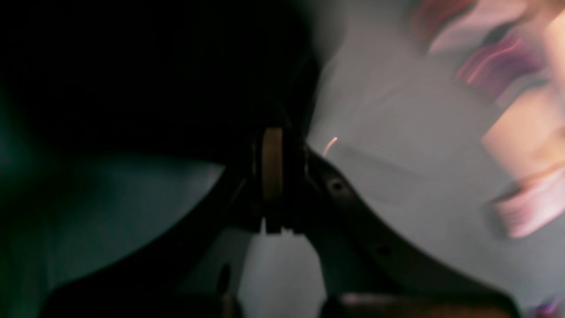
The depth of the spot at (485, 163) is 28.1 cm.
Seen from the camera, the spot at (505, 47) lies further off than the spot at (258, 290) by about 7.2 cm.
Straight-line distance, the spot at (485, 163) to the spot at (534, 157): 7.2 cm.
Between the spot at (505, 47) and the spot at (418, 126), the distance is 15.2 cm.
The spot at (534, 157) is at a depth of 29.1 cm.
